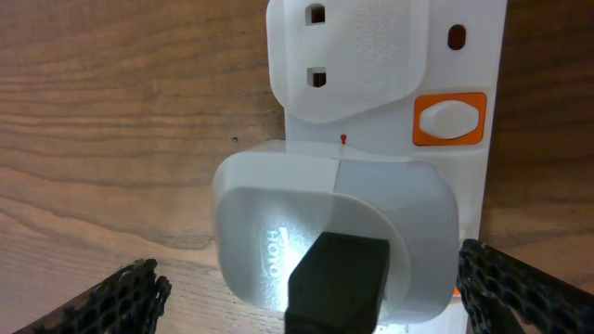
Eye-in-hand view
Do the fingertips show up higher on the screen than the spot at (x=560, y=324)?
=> Yes.
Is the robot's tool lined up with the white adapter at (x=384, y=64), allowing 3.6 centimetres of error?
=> No.
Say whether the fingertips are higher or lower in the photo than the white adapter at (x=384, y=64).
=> Lower.
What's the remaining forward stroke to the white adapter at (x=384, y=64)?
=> ~1.8 centimetres.
